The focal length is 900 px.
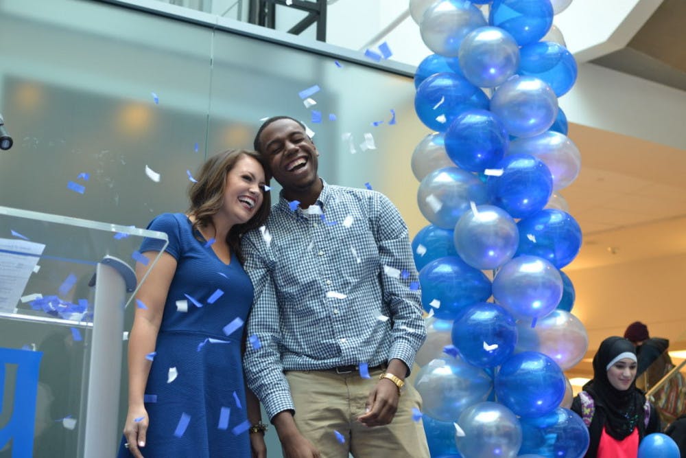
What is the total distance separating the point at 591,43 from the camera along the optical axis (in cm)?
548

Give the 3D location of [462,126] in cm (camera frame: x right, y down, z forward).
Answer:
(41, -36, 311)

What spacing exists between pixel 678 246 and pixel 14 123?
8.59 metres

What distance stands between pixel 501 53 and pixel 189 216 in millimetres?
1355

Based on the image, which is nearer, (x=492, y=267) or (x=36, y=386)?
(x=36, y=386)

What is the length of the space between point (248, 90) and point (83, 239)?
7.92ft

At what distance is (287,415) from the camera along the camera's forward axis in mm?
2176

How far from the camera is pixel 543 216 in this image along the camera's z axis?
313 cm

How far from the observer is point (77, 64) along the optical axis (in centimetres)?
361

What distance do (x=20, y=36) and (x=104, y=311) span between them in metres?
2.16

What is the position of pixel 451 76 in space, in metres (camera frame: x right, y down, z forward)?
(0.40, -0.56, 3.32)

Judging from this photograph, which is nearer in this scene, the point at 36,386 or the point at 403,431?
the point at 36,386

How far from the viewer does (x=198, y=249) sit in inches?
88.5

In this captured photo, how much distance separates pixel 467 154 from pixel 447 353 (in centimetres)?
69

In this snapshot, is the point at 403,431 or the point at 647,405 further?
the point at 647,405

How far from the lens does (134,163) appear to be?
143 inches

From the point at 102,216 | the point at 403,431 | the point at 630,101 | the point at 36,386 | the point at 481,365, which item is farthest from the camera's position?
the point at 630,101

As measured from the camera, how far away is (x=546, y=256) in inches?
122

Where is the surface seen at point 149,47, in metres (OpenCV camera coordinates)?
(-0.81, -0.76, 3.77)

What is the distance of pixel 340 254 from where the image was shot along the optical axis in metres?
2.39

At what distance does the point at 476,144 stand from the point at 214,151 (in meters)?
1.25

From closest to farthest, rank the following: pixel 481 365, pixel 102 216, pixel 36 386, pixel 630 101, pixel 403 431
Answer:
pixel 36 386
pixel 403 431
pixel 481 365
pixel 102 216
pixel 630 101

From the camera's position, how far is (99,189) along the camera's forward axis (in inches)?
139
